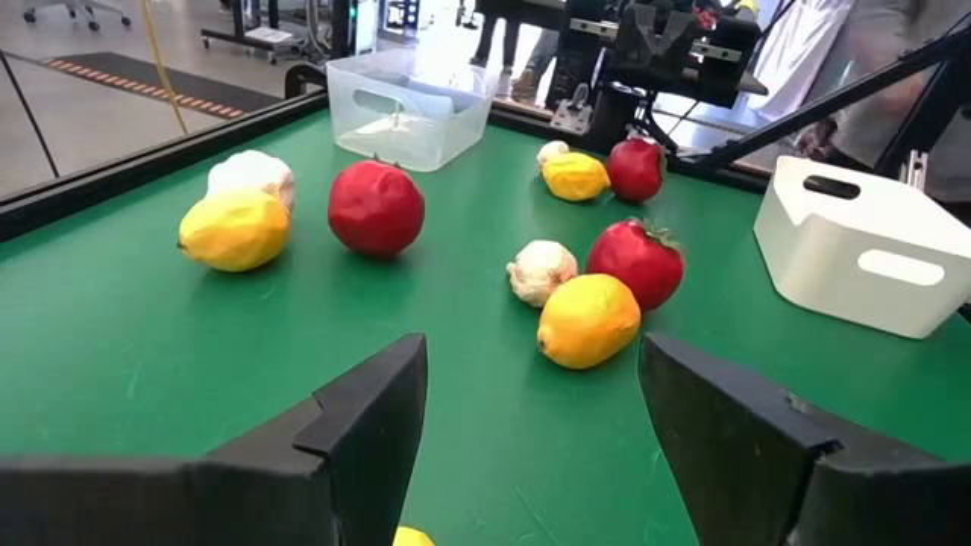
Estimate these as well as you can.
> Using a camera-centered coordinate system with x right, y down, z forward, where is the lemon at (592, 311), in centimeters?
(6.0, 1.9, 28.8)
